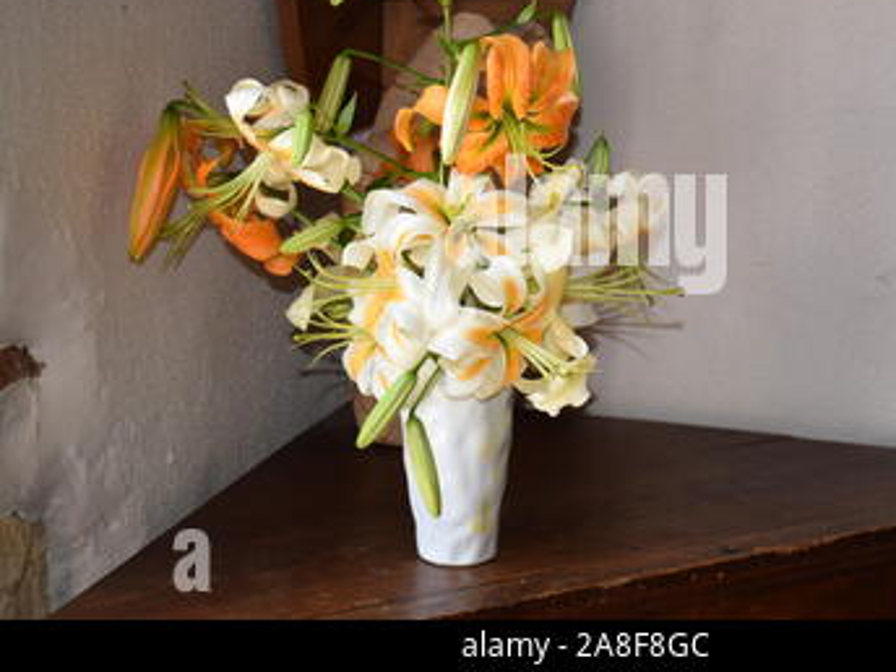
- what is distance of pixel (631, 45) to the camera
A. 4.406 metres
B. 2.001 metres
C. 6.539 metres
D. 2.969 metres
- D. 2.969 metres
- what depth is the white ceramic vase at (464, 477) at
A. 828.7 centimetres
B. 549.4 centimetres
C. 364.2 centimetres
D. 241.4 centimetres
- D. 241.4 centimetres
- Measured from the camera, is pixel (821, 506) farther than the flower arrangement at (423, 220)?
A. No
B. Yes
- B. Yes
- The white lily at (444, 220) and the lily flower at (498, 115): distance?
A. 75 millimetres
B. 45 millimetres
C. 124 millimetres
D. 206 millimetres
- C. 124 millimetres
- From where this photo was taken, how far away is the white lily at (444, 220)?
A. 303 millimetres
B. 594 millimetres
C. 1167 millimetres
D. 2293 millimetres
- D. 2293 millimetres
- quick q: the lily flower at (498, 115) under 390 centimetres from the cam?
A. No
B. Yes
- B. Yes
